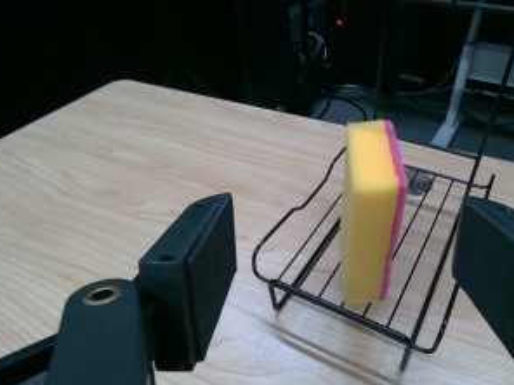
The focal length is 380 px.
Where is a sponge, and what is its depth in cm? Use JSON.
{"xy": [374, 189], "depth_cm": 20.1}
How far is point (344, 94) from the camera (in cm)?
197.7
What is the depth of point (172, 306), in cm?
6.9
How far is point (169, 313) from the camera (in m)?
0.07
